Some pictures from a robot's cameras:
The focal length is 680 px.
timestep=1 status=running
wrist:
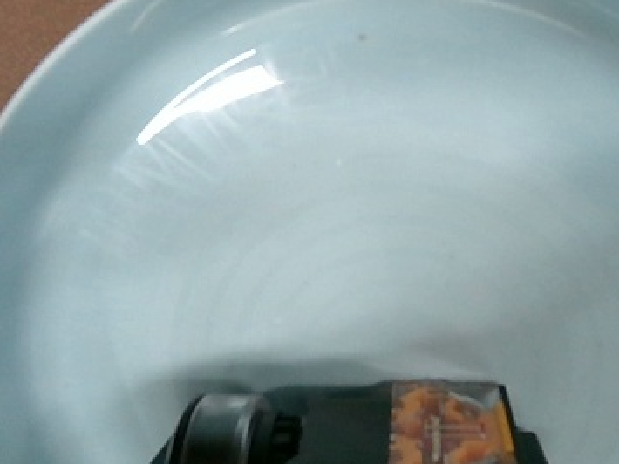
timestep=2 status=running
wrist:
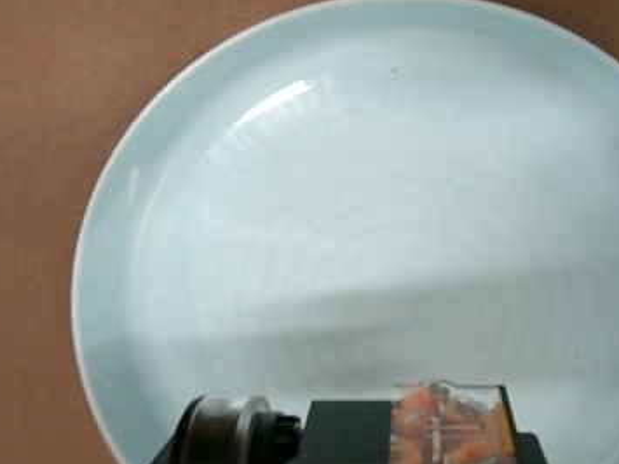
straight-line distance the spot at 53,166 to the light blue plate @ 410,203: 10.6 centimetres.
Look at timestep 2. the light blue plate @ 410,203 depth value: 19.1 centimetres.
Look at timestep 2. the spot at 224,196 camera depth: 19.8 centimetres.
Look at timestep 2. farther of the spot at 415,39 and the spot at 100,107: The spot at 100,107.
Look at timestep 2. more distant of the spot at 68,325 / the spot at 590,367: The spot at 68,325.
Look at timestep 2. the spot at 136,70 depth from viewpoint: 19.8 centimetres.
